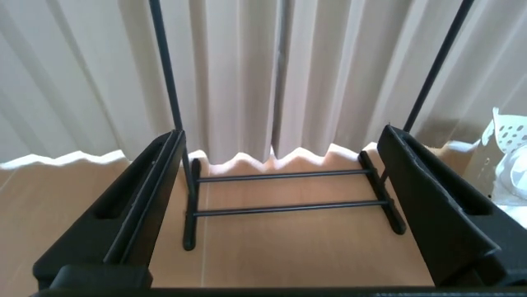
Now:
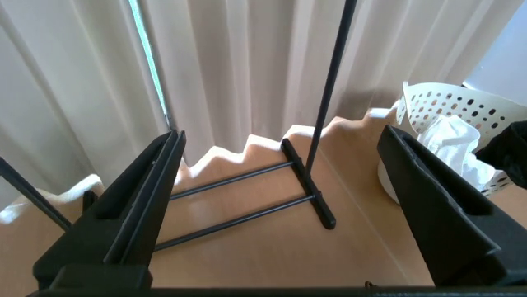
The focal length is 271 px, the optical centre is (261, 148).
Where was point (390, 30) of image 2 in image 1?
[484, 65]
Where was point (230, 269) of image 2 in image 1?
[304, 244]
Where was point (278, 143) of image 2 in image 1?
[356, 154]
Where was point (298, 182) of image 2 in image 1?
[371, 188]
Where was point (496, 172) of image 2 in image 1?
out of view
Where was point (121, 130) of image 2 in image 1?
[236, 114]
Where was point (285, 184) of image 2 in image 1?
[359, 189]
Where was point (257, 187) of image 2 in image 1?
[333, 186]
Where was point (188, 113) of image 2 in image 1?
[291, 109]
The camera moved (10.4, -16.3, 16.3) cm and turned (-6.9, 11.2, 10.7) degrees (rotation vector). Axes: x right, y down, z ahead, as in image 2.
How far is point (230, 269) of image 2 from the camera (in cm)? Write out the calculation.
In image 1: (304, 244)
Lens distortion: small
With the camera's turn undone = (304, 244) rotated by (6.9, -11.2, -10.7) degrees = (264, 203)
Shift in y = 203 - 269 = -66 px
Pixels from centre = 203 - 148 = 55 px
Depth = (focal length * move down - pixels from centre * move ahead) / shift = (271 * (-16.3) - 55 * 16.3) / (-66) = (-4417.3 - 896.5) / (-66) = -5313.8 / (-66) = 80.5 cm
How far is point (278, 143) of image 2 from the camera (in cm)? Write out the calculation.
In image 1: (356, 154)
Lens distortion: small
With the camera's turn undone = (356, 154) rotated by (6.9, -11.2, -10.7) degrees = (297, 110)
Shift in y = 110 - 143 = -33 px
Pixels from centre = 110 - 148 = -38 px
Depth = (focal length * move down - pixels from centre * move ahead) / shift = (271 * (-16.3) - (-38) * 16.3) / (-33) = (-4417.3 - (-619.4)) / (-33) = -3797.9 / (-33) = 115.1 cm
